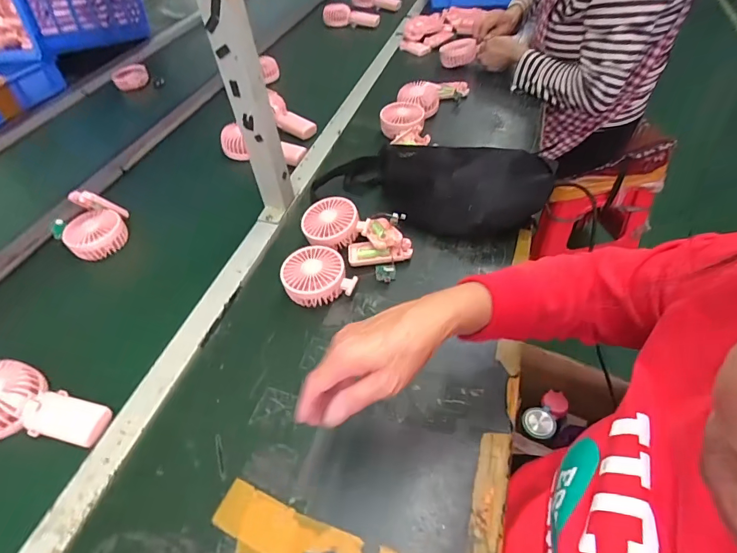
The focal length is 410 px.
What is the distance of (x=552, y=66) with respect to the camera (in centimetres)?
83.8

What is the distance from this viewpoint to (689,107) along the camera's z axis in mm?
1015

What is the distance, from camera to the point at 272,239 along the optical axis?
26.56 inches

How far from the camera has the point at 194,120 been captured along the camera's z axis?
942mm

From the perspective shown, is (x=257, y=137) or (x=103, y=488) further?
(x=257, y=137)

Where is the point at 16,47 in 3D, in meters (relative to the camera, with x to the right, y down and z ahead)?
(-0.903, -0.589, 1.063)

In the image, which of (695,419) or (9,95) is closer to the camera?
(695,419)

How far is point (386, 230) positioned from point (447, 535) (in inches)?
15.30

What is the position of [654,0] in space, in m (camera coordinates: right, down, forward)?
(0.490, -0.472, 0.708)

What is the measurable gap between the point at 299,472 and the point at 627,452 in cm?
31.1

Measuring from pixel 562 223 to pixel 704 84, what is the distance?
0.433m

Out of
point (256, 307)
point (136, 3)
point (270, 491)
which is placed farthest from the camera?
point (136, 3)

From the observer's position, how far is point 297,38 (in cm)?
128.9

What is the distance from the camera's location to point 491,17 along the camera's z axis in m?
0.997

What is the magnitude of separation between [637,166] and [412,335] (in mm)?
1010

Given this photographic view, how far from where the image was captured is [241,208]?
81.9 cm

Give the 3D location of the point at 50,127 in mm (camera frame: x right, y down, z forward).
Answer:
(-773, -363, 1007)

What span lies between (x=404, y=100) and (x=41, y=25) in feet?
3.014

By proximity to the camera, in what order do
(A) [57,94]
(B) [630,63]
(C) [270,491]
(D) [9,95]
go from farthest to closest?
(A) [57,94], (D) [9,95], (B) [630,63], (C) [270,491]

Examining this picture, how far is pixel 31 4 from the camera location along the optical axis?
979 millimetres

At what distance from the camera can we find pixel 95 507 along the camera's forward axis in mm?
425

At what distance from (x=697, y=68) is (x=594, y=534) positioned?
1.111 m
